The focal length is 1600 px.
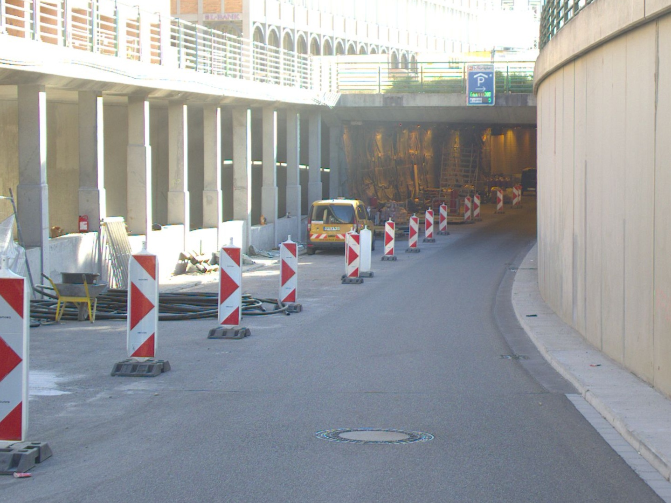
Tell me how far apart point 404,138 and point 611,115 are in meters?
58.0

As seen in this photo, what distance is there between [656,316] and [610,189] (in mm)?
4091

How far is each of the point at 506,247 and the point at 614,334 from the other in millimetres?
37891

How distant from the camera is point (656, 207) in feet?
47.5

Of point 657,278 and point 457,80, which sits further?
point 457,80

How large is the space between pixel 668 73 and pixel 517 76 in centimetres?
5164

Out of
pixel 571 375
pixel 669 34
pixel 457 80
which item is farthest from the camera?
pixel 457 80

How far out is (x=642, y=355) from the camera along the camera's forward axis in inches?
611

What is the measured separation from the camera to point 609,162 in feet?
60.5

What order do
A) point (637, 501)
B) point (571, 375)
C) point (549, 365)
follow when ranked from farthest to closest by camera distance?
point (549, 365) → point (571, 375) → point (637, 501)

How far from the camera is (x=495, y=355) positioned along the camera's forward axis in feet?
62.0

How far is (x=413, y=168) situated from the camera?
7821 cm

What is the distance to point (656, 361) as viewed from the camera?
1433 centimetres

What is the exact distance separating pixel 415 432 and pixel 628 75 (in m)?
6.30

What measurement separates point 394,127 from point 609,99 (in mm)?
54597

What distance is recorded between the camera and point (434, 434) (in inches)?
456

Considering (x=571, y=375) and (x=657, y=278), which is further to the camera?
(x=571, y=375)

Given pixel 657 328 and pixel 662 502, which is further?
pixel 657 328

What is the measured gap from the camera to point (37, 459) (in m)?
9.87

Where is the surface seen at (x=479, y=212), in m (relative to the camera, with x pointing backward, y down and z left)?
(-71.25, -1.74, -6.42)

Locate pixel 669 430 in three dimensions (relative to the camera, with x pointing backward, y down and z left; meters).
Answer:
(-11.27, 1.26, -2.37)

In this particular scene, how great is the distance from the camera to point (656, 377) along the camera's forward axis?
14.4 m

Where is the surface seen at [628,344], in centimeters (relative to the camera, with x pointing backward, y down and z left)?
(-1651, 96, -304)
